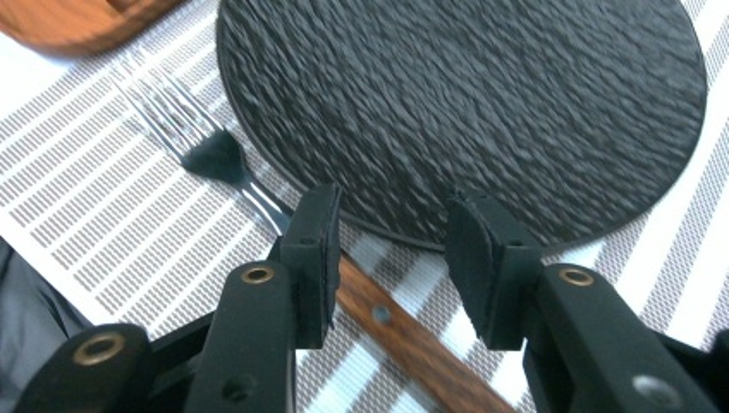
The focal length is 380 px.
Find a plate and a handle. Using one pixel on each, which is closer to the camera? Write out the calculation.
Plate: pixel (465, 104), depth: about 16.3 cm
Handle: pixel (387, 317), depth: about 13.6 cm
Compare the depths: 13.6 < 16.3
Closer to the camera: handle
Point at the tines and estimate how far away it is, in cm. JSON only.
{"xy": [155, 110], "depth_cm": 16.3}
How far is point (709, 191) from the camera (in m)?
0.17
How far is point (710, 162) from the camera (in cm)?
17.3
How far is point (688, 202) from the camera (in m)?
0.17
